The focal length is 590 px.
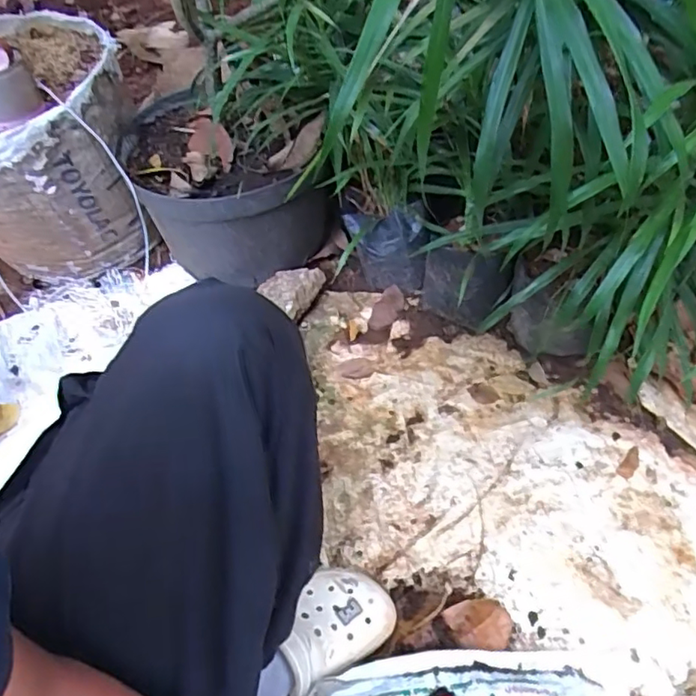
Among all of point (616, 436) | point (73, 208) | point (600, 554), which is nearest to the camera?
point (600, 554)

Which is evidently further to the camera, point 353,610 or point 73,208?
point 73,208

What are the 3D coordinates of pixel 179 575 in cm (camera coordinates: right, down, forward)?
(-10.6, 14.3, 37.7)

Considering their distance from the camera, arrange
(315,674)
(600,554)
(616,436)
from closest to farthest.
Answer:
(315,674)
(600,554)
(616,436)

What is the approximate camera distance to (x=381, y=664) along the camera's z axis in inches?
23.95

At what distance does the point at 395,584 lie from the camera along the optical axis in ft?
2.257

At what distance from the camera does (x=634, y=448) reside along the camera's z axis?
29.51 inches

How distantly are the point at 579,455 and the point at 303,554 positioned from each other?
1.357ft

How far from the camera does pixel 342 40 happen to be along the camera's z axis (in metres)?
0.729

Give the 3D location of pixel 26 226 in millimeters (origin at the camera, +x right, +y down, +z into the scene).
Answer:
(-474, -179, 861)

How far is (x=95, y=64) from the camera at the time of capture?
807 millimetres

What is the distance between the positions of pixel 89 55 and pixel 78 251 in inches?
11.47

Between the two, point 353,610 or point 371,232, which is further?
point 371,232

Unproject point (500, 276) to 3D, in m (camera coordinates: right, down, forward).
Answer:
(0.209, -0.098, 0.808)

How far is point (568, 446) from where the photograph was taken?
757 mm

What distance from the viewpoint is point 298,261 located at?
37.73 inches

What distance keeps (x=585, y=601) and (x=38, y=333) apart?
33.05 inches

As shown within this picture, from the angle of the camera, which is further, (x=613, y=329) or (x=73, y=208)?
(x=73, y=208)

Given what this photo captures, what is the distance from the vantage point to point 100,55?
81.1 centimetres

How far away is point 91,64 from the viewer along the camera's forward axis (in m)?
0.808

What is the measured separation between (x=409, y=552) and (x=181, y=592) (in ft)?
1.239

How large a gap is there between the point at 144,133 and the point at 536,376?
2.325ft

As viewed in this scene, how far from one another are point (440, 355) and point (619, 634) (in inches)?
15.74
